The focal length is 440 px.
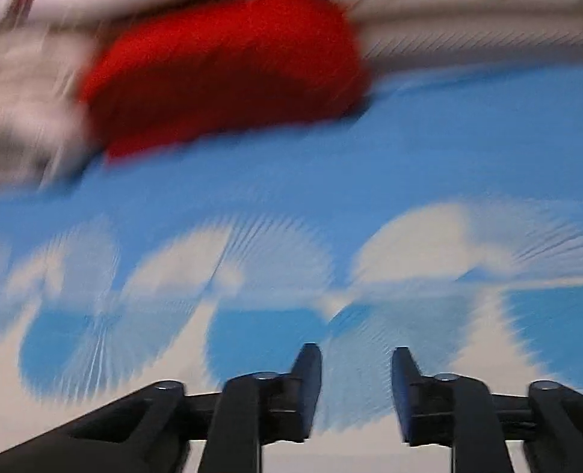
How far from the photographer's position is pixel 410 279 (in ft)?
1.58

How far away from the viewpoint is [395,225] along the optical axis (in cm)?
56.4

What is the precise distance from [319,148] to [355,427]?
21.10 inches

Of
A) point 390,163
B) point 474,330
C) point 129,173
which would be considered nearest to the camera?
point 474,330

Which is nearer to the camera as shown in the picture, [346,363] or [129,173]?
[346,363]

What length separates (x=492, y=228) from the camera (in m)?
0.51

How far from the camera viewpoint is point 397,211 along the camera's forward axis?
1.923 ft

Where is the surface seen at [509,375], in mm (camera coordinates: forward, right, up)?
(351, 188, -122)

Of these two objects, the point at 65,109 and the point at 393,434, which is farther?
the point at 65,109

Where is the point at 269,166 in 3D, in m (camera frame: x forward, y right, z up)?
(0.783, -0.040, 0.121)

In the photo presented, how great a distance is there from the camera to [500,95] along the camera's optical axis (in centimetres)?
81.1

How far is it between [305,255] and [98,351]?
0.942 feet

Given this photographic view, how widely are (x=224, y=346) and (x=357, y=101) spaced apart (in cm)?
55.3

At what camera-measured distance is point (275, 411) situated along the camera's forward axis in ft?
0.30

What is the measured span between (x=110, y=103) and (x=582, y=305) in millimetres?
891

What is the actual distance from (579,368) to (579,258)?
0.15 m

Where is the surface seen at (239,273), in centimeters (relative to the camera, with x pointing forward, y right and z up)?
(57.0, -6.5, -4.6)

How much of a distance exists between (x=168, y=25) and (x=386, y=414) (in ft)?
2.75

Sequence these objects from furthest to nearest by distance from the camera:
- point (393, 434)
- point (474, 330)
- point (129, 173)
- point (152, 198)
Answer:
point (129, 173)
point (152, 198)
point (474, 330)
point (393, 434)

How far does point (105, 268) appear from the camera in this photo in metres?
0.66

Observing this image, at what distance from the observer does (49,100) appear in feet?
3.08

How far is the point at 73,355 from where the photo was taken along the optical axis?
52.2cm

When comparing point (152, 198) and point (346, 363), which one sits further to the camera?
point (152, 198)
